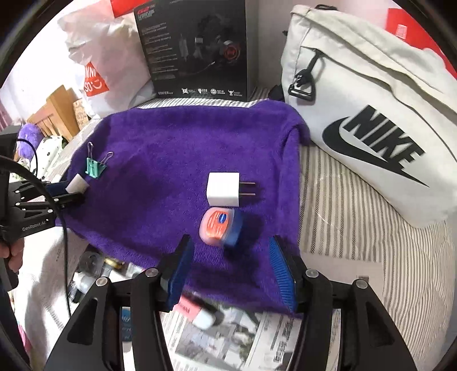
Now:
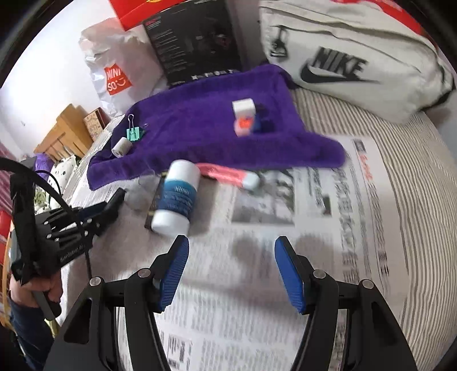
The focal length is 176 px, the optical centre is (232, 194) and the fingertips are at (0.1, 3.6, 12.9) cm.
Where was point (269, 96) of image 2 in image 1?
[270, 157]
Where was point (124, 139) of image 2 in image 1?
[79, 178]
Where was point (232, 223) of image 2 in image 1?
[175, 353]
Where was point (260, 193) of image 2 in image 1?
[213, 333]
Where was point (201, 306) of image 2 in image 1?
out of view
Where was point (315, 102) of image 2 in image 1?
[331, 178]
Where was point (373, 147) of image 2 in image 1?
[379, 284]
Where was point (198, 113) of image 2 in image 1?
[167, 162]
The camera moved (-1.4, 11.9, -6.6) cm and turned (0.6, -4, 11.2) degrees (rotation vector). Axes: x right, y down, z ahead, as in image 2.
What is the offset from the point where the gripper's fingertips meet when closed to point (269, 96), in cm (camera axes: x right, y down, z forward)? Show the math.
In image 1: (270, 157)
Lens distortion: too large to triangulate
Depth by eye ≈ 26.5 cm
Right of the camera ≈ 6.4 cm
Down from the camera ≈ -16.9 cm
From the fingertips = (right, down, depth) - fingertips = (6.4, -16.9, 26.5) - (0.1, 3.6, 12.9) = (6.3, -20.5, 13.6) cm
Between the fingers? no
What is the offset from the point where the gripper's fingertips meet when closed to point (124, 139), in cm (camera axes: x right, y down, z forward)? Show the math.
In image 1: (79, 178)
Lens distortion: too large to triangulate
Depth by eye ≈ 26.0 cm
Right of the camera ≈ -19.3 cm
Down from the camera ≈ -9.6 cm
From the fingertips = (right, down, depth) - fingertips = (-19.3, -9.6, 26.0) - (0.1, 3.6, 12.9) = (-19.4, -13.2, 13.1) cm
Between the fingers? no
